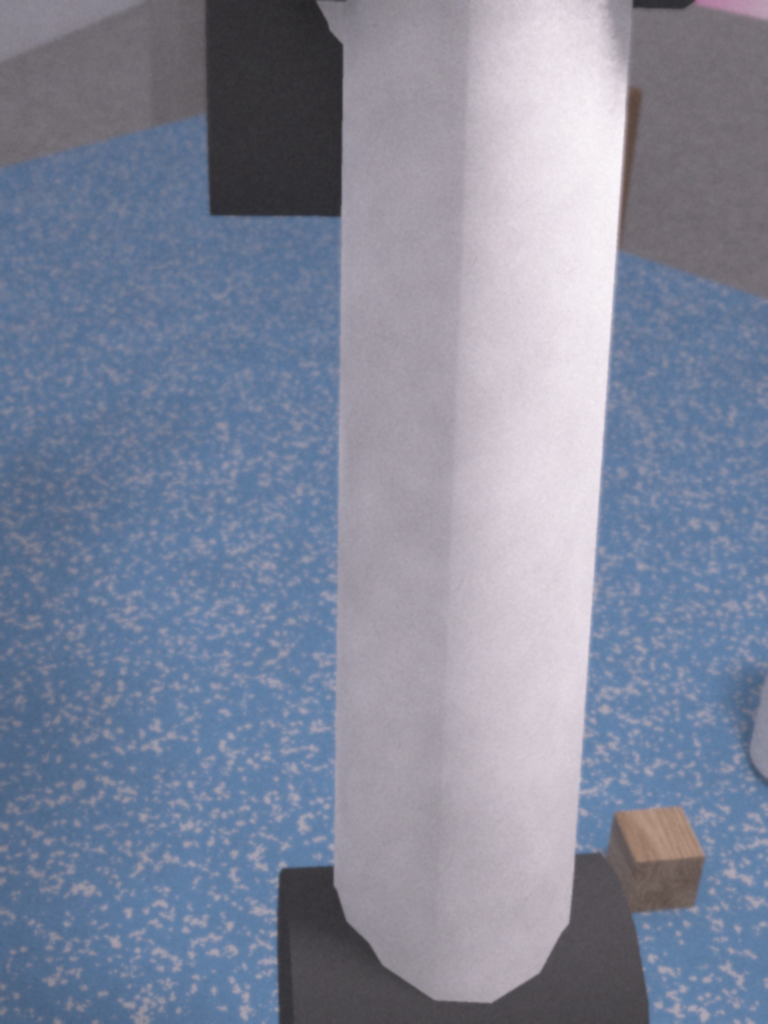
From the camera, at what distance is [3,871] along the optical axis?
735 mm

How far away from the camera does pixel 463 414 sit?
1.324ft

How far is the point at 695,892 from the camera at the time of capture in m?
0.732

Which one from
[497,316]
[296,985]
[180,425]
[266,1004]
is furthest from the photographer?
[180,425]

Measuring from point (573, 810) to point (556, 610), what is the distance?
2.92 inches

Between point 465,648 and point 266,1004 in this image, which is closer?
point 465,648

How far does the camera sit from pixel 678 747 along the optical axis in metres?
0.841

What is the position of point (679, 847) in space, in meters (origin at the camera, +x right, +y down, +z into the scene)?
(0.143, 0.163, 0.723)

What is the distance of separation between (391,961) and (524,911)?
4.5 cm

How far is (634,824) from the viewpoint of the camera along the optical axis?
735 millimetres

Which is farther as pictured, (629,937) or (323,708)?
(323,708)

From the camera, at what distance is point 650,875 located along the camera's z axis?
0.719 metres

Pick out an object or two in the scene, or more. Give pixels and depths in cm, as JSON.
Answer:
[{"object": "cube", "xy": [656, 858], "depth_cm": 71.6}]

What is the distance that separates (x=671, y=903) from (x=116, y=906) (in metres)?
0.271

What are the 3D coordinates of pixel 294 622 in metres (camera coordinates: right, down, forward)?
(-0.056, 0.069, 0.924)

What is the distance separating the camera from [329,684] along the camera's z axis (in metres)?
0.874

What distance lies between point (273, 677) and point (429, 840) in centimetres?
43.9

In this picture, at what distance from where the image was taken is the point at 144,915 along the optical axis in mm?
715
